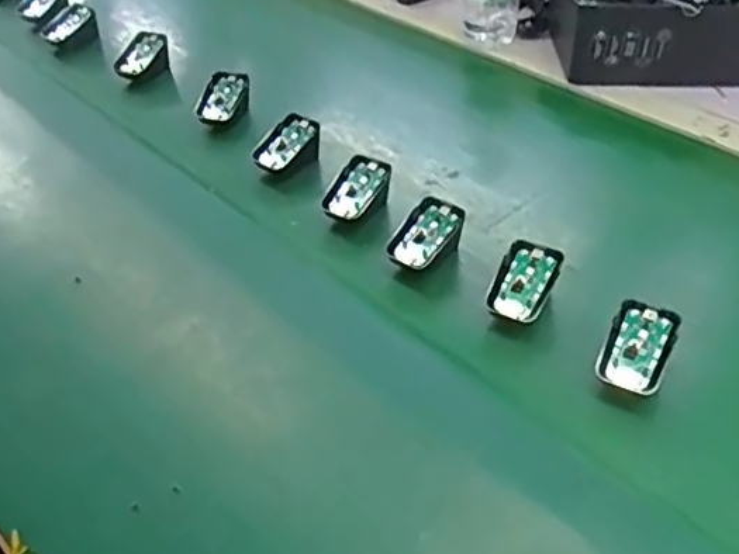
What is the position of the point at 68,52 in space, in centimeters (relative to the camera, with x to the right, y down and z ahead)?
(-39.6, -29.5, 103.7)

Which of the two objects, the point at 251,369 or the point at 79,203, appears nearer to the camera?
the point at 251,369

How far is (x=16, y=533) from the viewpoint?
0.49 metres

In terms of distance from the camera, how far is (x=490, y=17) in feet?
3.12

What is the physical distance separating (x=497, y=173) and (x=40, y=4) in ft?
2.15

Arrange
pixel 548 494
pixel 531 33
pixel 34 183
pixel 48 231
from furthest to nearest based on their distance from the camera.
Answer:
pixel 531 33 → pixel 34 183 → pixel 48 231 → pixel 548 494

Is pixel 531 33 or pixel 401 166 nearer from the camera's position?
pixel 401 166

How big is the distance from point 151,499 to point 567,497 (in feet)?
0.87

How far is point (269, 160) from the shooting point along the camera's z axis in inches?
30.00

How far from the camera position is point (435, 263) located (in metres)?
0.67

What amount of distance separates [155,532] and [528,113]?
0.74m

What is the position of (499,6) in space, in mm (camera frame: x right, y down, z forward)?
(160, -335, 962)

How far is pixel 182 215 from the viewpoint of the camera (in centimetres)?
70.9

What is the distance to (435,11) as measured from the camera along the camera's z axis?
1.08 m

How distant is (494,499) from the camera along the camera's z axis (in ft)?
1.60

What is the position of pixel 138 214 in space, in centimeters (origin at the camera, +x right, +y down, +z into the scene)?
(-20.8, -5.7, 71.1)

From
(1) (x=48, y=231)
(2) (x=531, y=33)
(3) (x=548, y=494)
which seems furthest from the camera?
(2) (x=531, y=33)

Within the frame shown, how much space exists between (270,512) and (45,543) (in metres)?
0.14

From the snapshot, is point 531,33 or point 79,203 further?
point 531,33

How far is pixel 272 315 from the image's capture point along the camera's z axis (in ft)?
2.01

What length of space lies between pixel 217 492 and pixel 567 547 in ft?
0.72

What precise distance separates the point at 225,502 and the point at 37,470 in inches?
5.07

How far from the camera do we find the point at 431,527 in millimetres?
477
